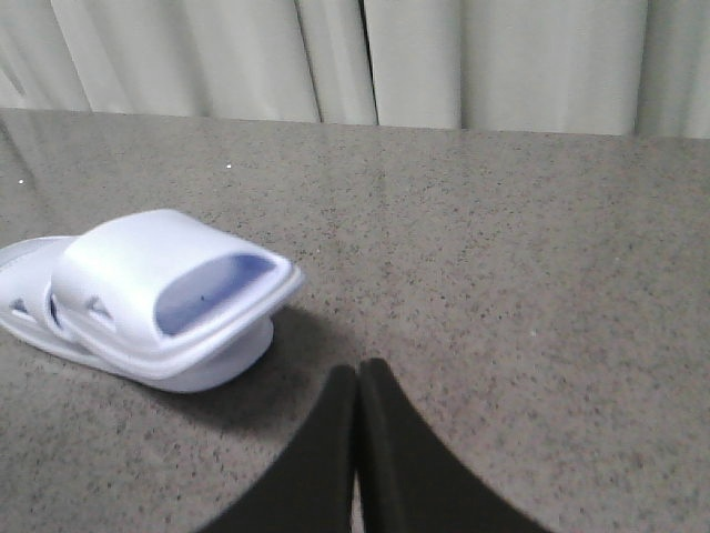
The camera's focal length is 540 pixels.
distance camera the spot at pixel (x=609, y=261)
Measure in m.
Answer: 0.374m
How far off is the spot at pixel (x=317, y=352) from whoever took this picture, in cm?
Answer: 33.7cm
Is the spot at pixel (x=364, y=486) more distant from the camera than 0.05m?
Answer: yes
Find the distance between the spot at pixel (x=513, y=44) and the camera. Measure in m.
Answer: 0.528m
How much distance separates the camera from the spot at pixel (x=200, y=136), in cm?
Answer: 66.4cm
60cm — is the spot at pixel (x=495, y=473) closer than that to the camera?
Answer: yes
